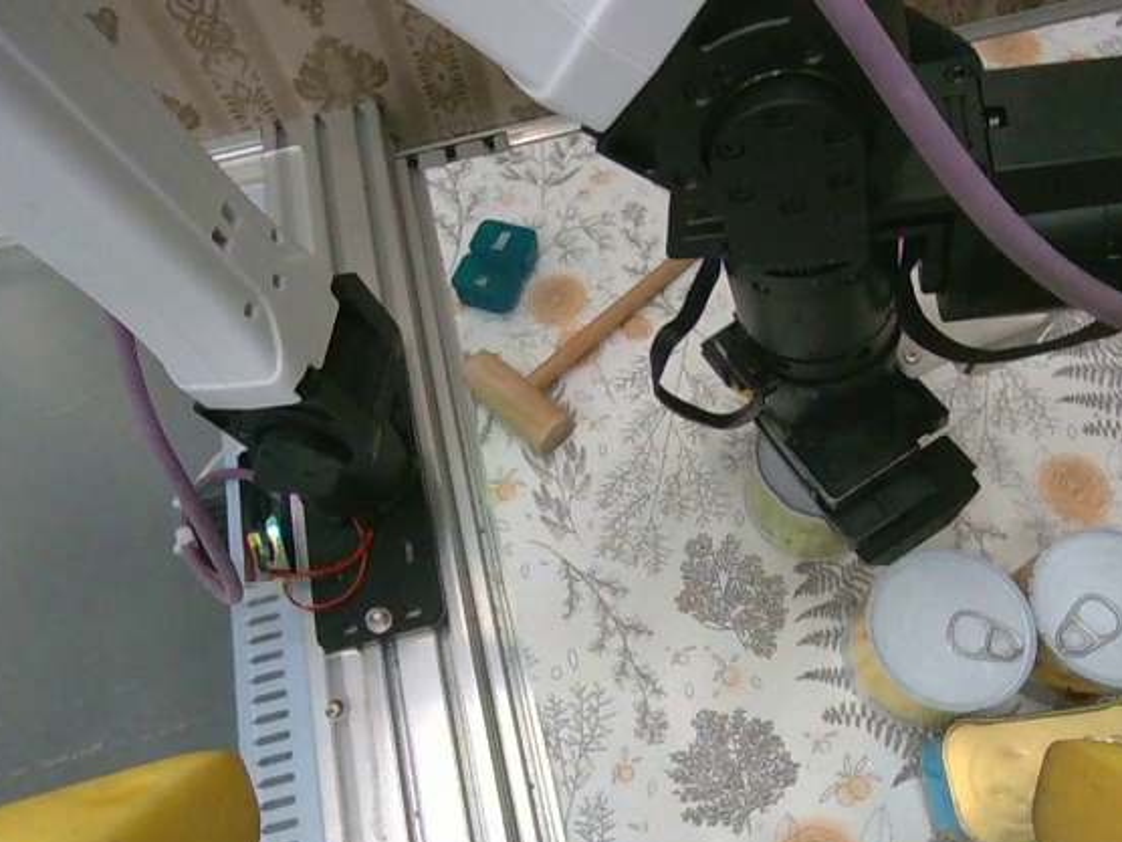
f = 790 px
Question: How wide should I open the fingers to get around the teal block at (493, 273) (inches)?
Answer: About 1.6 in, judging by the image.

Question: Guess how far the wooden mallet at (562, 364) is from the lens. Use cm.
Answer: Estimated at 48.0 cm.

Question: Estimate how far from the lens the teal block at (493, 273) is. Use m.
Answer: Its depth is about 0.499 m.

